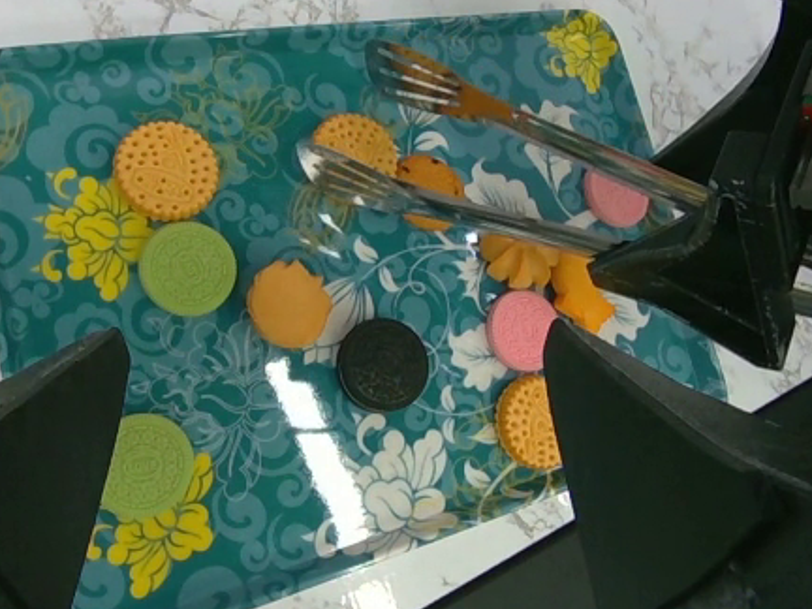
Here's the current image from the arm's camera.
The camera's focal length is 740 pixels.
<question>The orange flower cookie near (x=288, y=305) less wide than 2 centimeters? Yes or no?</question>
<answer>No.</answer>
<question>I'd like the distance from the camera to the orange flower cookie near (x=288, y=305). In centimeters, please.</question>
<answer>34.3 centimeters.</answer>
